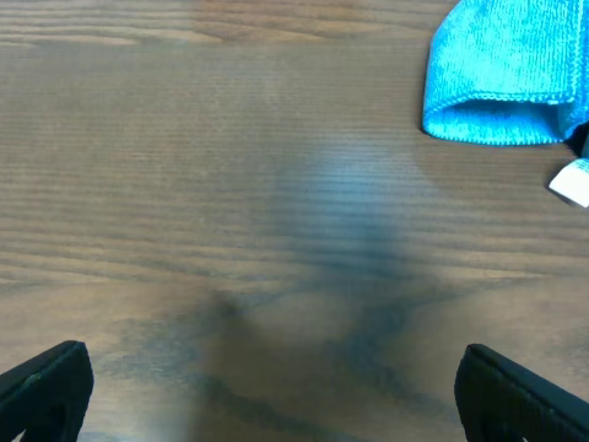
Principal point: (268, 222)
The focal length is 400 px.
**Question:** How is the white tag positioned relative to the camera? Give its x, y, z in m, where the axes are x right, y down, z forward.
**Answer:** (0.173, -0.024, 0.216)

